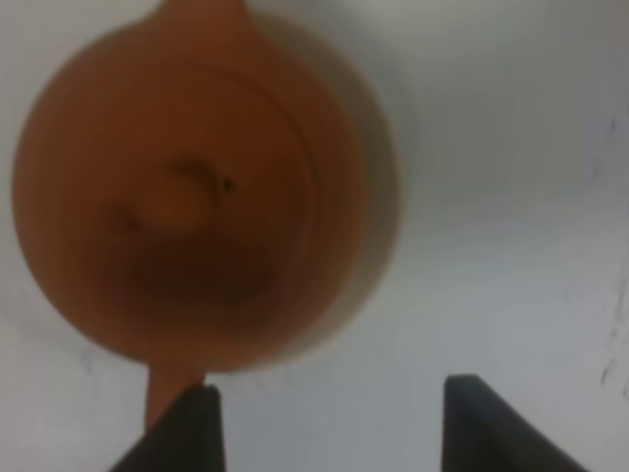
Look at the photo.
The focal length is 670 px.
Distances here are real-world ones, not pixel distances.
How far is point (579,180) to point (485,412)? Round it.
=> 0.14 m
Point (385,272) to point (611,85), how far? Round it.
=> 0.09 m
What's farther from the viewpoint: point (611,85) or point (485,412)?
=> point (611,85)
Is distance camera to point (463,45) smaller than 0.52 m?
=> yep
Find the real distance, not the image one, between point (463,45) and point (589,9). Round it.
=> 0.04 m
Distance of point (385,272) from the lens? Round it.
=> 0.22 m
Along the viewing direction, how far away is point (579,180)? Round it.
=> 0.22 m
